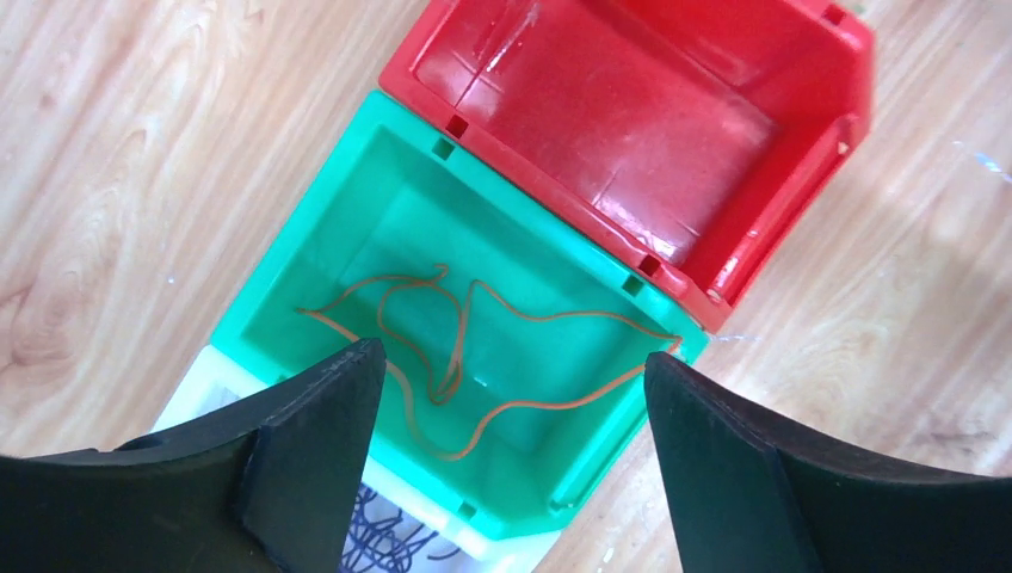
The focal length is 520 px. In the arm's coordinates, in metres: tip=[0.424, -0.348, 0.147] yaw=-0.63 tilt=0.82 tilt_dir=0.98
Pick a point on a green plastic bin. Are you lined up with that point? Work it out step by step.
Green plastic bin: at (409, 208)
Where the gripper would land if it went straight down: (525, 313)
Error right in the picture ~ -0.061 m
Error up in the picture ~ 0.055 m
Picture right, in the arm's axes = (cos(yaw), sin(yaw)) = (cos(-0.63), sin(-0.63)) = (0.808, -0.589)
Picture up, in the arm's axes = (-sin(yaw), cos(yaw)) = (0.589, 0.808)
Move = error right * picture right + error up * picture up = -0.061 * (0.808, -0.589) + 0.055 * (0.589, 0.808) = (-0.017, 0.080) m
New position = tip + move = (0.424, -0.348) + (-0.017, 0.080) = (0.407, -0.268) m
Distance to move = sqrt((-0.017)**2 + 0.080**2) = 0.082 m
Lined up (within 0.02 m)? 0.082 >= 0.02, so no
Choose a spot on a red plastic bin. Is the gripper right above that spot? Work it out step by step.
Red plastic bin: at (668, 114)
Where the gripper would land if it went straight down: (525, 313)
Error right in the picture ~ 0.072 m
Error up in the picture ~ 0.105 m
Picture right, in the arm's axes = (cos(yaw), sin(yaw)) = (cos(-0.63), sin(-0.63)) = (0.808, -0.589)
Picture up, in the arm's axes = (-sin(yaw), cos(yaw)) = (0.589, 0.808)
Move = error right * picture right + error up * picture up = 0.072 * (0.808, -0.589) + 0.105 * (0.589, 0.808) = (0.120, 0.042) m
New position = tip + move = (0.424, -0.348) + (0.120, 0.042) = (0.544, -0.306) m
Distance to move = sqrt(0.120**2 + 0.042**2) = 0.127 m
Lined up (within 0.02 m)? 0.127 >= 0.02, so no
